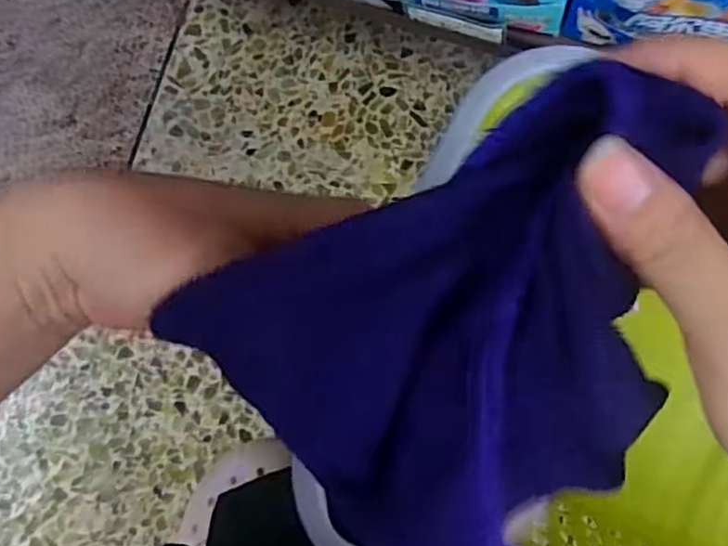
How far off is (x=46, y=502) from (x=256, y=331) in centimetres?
50.7

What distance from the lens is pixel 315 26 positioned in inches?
21.48

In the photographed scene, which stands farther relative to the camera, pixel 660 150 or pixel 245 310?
pixel 245 310

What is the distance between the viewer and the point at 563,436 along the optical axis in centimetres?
12.9

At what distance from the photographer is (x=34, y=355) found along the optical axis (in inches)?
8.43

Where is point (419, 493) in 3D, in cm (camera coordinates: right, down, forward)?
(1.4, 4.9, 14.2)

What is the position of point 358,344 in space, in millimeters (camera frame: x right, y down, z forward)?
(1, 16, 146)

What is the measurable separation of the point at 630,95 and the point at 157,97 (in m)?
0.523

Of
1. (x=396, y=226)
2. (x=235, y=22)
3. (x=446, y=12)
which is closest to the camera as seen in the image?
(x=396, y=226)

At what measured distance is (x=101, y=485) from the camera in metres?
0.572

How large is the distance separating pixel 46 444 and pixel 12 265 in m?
0.439

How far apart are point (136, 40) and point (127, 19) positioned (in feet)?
0.071

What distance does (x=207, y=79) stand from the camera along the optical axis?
562 mm

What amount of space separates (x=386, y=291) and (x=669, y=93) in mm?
74

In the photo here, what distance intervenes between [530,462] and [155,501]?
495 mm

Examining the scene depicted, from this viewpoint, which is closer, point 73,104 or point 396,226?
point 396,226

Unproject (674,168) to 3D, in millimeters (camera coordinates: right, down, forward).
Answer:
(67, -22, 121)

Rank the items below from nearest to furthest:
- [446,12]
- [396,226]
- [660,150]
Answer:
[660,150]
[396,226]
[446,12]

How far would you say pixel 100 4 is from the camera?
582 mm

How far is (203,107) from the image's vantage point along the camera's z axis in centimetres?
56.1

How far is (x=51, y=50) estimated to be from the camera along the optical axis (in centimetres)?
58.9

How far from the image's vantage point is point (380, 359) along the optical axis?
0.145 meters

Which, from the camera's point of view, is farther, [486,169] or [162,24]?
[162,24]
